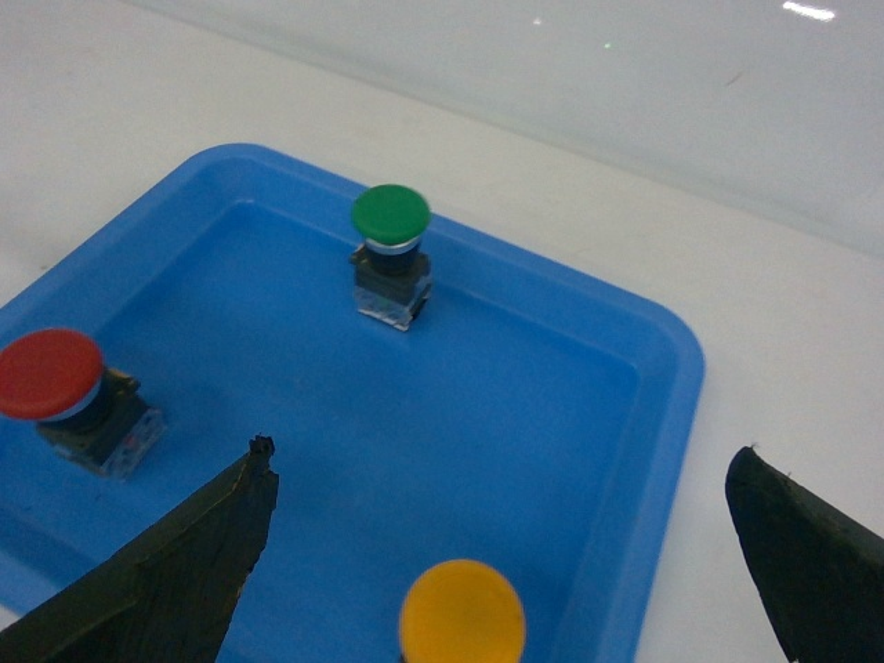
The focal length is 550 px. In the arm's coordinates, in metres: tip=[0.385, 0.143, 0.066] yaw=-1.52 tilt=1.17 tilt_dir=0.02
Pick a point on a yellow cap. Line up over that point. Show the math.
Yellow cap: at (463, 613)
Going straight down, the gripper lands at: (464, 586)
Error right in the picture ~ 0.000 m
Error up in the picture ~ -0.008 m
Picture right, in the arm's axes = (cos(yaw), sin(yaw)) = (cos(-1.52), sin(-1.52)) = (0.051, -0.999)
Picture up, in the arm's axes = (-sin(yaw), cos(yaw)) = (0.999, 0.051)
Move = error right * picture right + error up * picture up = 0.000 * (0.051, -0.999) + (-0.008) * (0.999, 0.051) = (-0.008, 0.000) m
Goal = tip + move = (0.385, 0.143) + (-0.008, 0.000) = (0.377, 0.143) m
Distance to move = sqrt((-0.008)**2 + 0.000**2) = 0.008 m
Lined up to begin with (within 0.02 m)? 0.008 < 0.02, so yes
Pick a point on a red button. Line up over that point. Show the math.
Red button: at (49, 375)
Going straight down, the gripper lands at: (464, 586)
Error right in the picture ~ -0.155 m
Error up in the picture ~ 0.069 m
Picture right, in the arm's axes = (cos(yaw), sin(yaw)) = (cos(-1.52), sin(-1.52)) = (0.051, -0.999)
Picture up, in the arm's axes = (-sin(yaw), cos(yaw)) = (0.999, 0.051)
Move = error right * picture right + error up * picture up = -0.155 * (0.051, -0.999) + 0.069 * (0.999, 0.051) = (0.061, 0.158) m
Goal = tip + move = (0.385, 0.143) + (0.061, 0.158) = (0.446, 0.301) m
Distance to move = sqrt(0.061**2 + 0.158**2) = 0.169 m
Lined up to begin with (within 0.02 m)? 0.169 >= 0.02, so no
